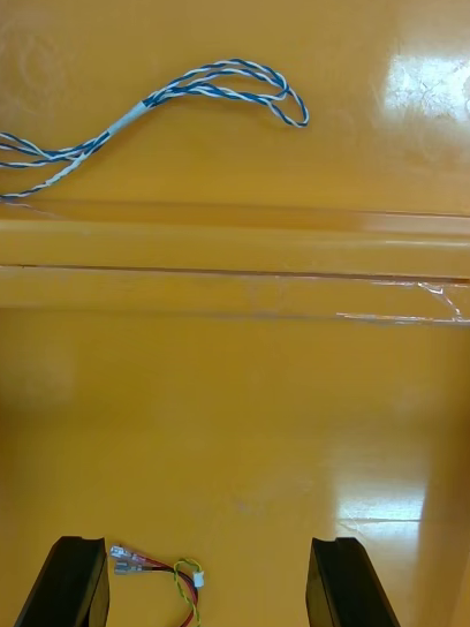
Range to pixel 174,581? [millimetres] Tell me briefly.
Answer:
Roughly 269mm from the viewpoint.
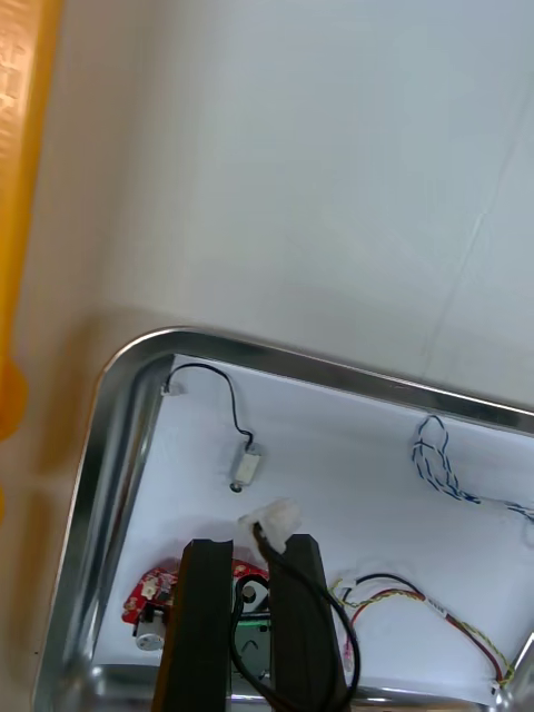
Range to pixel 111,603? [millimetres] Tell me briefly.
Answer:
Roughly 253mm from the viewpoint.
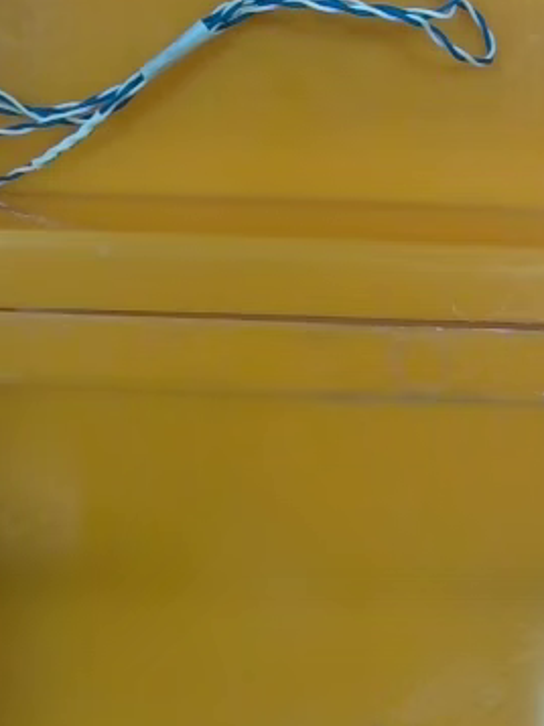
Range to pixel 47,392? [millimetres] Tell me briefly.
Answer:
Roughly 230mm from the viewpoint.
